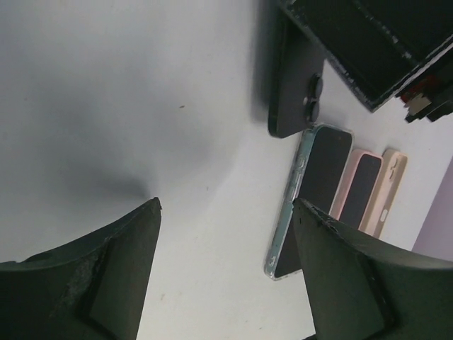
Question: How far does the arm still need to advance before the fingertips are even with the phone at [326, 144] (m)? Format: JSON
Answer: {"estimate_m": 0.092}

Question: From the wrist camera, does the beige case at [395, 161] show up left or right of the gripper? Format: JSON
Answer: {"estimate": "right"}

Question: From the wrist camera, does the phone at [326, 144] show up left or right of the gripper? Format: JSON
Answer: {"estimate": "right"}

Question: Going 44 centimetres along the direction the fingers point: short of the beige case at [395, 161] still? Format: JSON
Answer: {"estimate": false}

